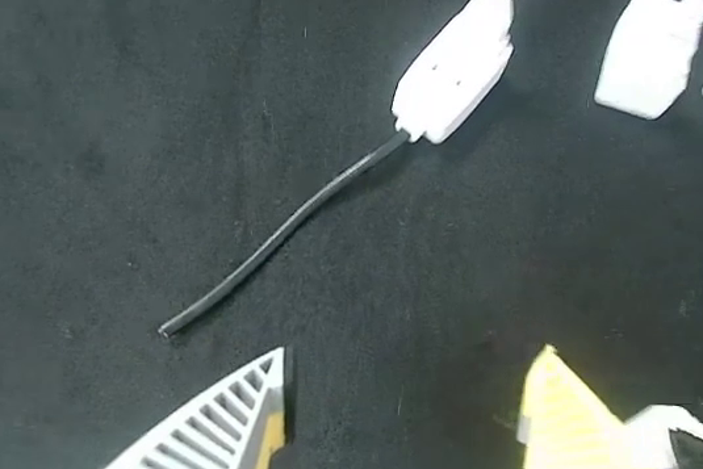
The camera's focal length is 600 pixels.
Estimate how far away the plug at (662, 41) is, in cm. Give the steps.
True size ≈ 3.4 cm
Edges: (618, 23), (693, 54)
Apparent size = √((693 − 618)² + (54 − 23)²) = 81 px
Distance from the camera = focal length × true size / apparent size = 600 × 3.4 / 81 = 25.2 cm
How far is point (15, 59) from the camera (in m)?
0.260
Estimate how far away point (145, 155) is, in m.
0.248
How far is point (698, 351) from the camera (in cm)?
22.9
